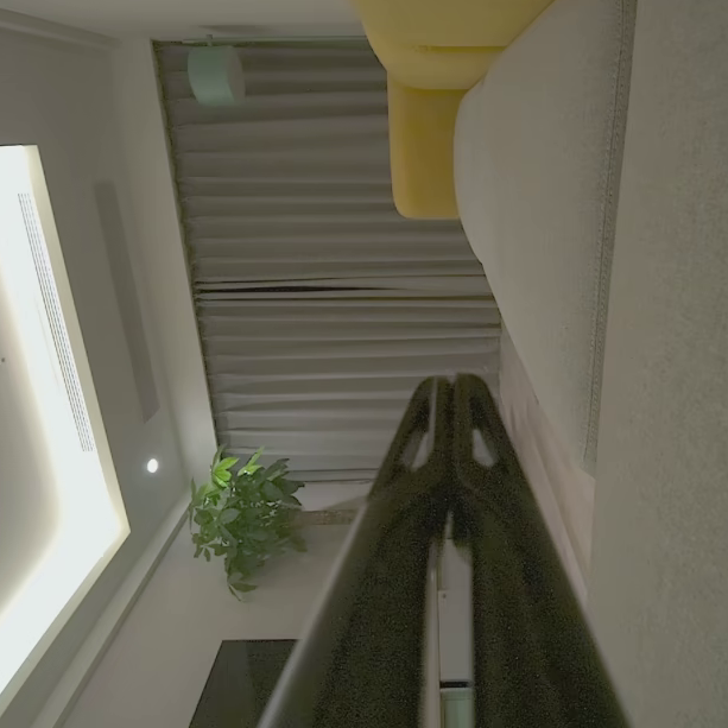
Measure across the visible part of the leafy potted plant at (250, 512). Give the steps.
Actual size ≈ 67.1 cm
Opposite edges: (197, 554), (293, 480)
Size in the image = √((293 − 197)² + (554 − 480)²) = 121 px
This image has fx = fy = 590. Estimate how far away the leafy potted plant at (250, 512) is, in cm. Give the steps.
Distance from the camera = focal length × actual size / size in the image = 590 × 67.1 / 121 = 327.2 cm
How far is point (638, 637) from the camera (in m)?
0.333
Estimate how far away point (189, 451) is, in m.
4.118
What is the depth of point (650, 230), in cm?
32.6
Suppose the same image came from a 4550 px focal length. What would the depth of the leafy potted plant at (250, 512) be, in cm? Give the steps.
Distance from the camera = focal length × actual size / size in the image = 4550 × 67.1 / 121 = 2523.2 cm
